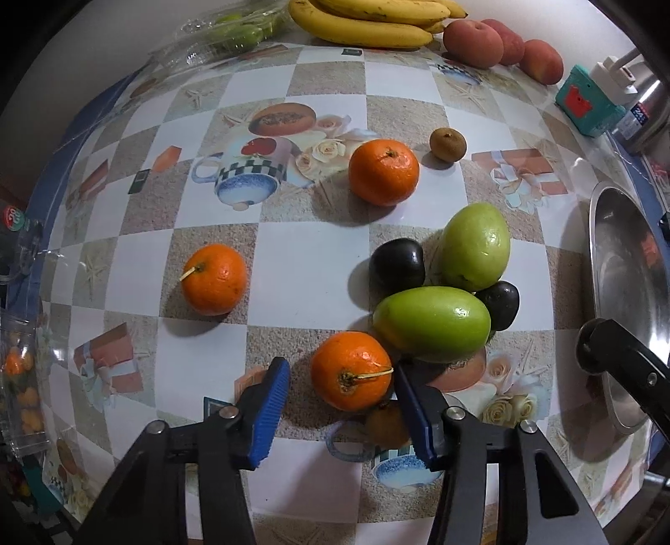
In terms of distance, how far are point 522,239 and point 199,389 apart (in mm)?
230

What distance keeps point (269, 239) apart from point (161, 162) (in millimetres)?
138

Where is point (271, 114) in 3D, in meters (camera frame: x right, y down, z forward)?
(-0.054, -0.143, 0.162)

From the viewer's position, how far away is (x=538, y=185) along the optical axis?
14.9cm

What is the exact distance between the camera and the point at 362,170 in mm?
121

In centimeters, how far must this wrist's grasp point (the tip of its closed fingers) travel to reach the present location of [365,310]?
3.1

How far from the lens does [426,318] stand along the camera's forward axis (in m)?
0.10

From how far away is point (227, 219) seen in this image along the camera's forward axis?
14.8 cm

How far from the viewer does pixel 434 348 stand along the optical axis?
0.11 metres

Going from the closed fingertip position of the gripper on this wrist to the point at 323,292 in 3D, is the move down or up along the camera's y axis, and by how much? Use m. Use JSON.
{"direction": "up", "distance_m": 0.036}

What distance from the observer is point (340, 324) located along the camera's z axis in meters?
0.14

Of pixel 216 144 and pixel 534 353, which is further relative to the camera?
pixel 216 144

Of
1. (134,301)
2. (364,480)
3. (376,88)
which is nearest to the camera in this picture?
(364,480)

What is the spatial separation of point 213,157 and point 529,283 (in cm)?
24.2

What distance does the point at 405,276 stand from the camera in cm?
12.0

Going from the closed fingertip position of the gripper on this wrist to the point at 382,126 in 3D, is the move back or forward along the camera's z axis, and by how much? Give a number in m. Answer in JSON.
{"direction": "forward", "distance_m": 0.028}

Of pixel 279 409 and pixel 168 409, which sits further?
pixel 168 409

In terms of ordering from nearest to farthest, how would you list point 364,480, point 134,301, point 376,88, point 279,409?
point 279,409 < point 364,480 < point 134,301 < point 376,88

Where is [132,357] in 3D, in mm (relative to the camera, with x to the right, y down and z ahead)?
(-143, 43, 132)

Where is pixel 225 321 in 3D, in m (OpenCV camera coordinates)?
(-0.065, 0.015, 0.137)

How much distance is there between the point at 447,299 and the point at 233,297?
10.0cm

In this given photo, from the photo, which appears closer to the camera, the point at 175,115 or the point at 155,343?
the point at 155,343

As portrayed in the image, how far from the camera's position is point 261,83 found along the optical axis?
16.9cm

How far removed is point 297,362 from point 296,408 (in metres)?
0.03

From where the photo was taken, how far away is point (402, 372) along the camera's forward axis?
102 mm

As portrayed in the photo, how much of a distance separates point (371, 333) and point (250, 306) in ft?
0.22

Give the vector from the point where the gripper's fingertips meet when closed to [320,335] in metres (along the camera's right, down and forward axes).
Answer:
(-0.010, -0.014, 0.004)
